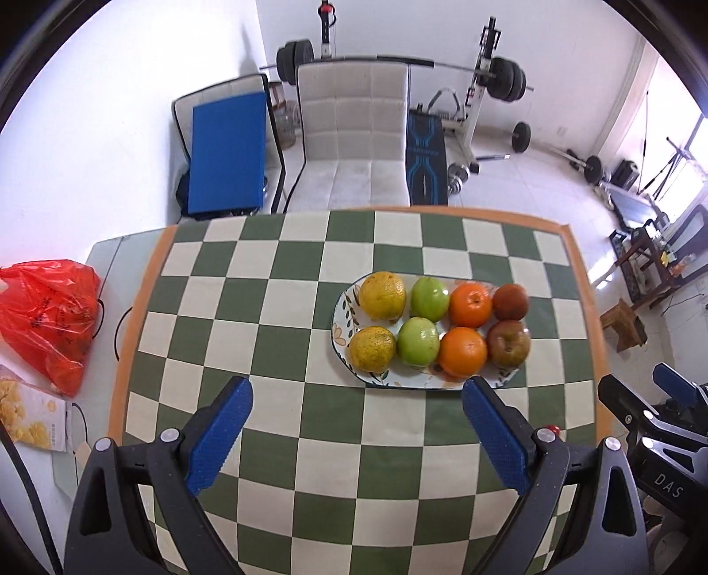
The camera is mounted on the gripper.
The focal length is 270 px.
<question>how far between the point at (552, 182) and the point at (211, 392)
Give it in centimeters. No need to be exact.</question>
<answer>246 centimeters</answer>
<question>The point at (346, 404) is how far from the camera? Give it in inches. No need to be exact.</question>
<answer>13 inches</answer>
